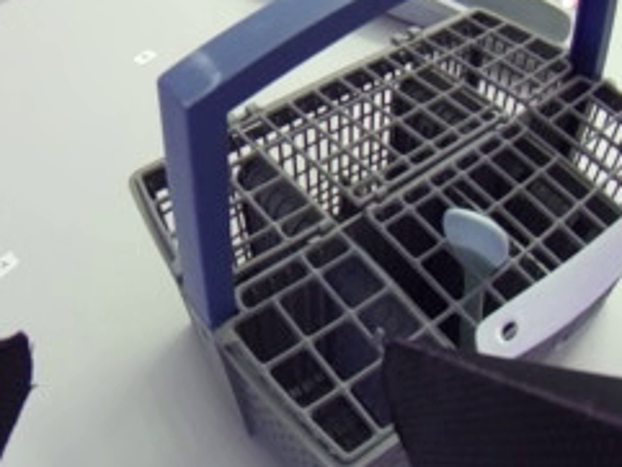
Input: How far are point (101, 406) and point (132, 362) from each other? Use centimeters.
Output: It's about 3.1 cm.
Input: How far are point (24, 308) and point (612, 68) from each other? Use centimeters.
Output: It's about 50.8 cm.
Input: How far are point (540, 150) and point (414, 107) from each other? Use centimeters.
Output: It's about 5.9 cm.
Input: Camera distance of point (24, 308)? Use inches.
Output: About 13.0 in.
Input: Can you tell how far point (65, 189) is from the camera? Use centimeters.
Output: Close to 39.3 cm.
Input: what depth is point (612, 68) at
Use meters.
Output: I'd say 0.462 m.
